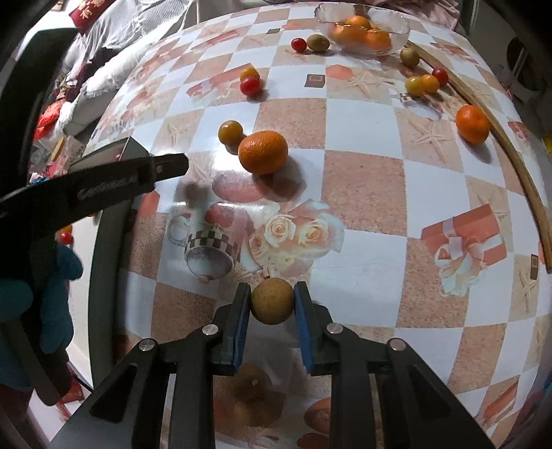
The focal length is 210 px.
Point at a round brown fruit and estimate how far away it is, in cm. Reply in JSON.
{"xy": [271, 301], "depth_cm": 10.3}
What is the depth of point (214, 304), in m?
0.15
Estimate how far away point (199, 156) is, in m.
0.19
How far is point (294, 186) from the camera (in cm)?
15.6
